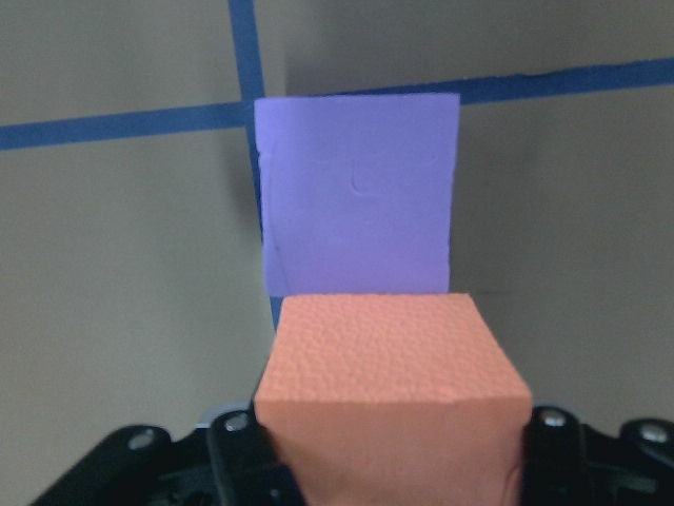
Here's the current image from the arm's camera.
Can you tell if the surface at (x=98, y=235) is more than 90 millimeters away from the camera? Yep.
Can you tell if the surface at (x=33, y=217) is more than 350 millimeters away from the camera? Nope.
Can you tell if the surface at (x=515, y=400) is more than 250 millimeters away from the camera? Nope.
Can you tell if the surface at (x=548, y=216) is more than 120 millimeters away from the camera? Yep.
